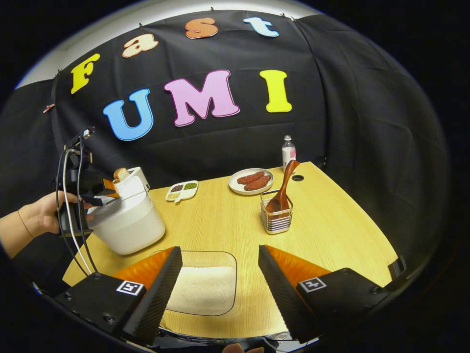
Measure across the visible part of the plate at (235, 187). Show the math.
Actual span ≈ 20.5 cm
Opposite edges: (228, 181), (273, 181)
Span in the image = 273 - 228 = 45 px
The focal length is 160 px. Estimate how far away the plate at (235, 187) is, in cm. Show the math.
Distance from the camera = focal length * actual span / span in the image = 160 * 20.5 / 45 = 72.9 cm
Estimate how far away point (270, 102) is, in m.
0.731
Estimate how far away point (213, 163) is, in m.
0.889
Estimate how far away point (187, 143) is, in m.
0.822
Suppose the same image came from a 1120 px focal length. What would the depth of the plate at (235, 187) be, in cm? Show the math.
Distance from the camera = focal length * actual span / span in the image = 1120 * 20.5 / 45 = 510.2 cm
